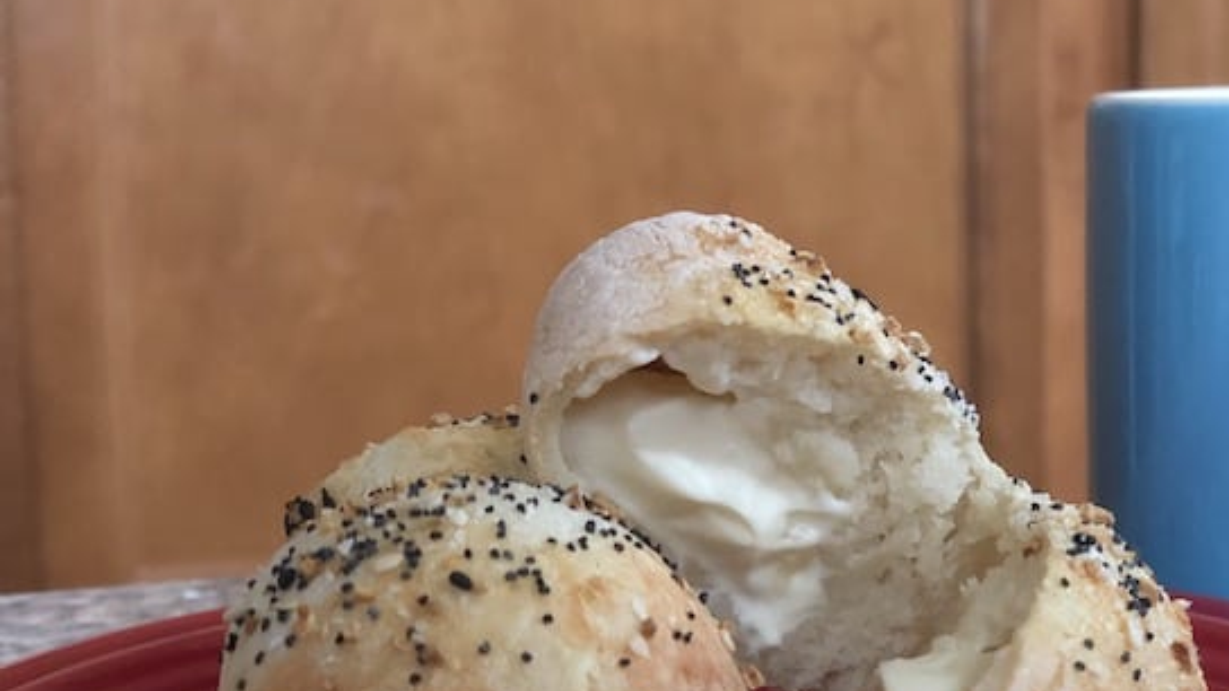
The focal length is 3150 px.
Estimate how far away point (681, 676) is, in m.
0.305
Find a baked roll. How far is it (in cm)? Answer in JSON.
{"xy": [873, 552], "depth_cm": 35.2}
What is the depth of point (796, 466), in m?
0.352
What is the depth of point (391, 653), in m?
0.295
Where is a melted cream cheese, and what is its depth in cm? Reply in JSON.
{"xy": [719, 491], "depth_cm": 34.5}
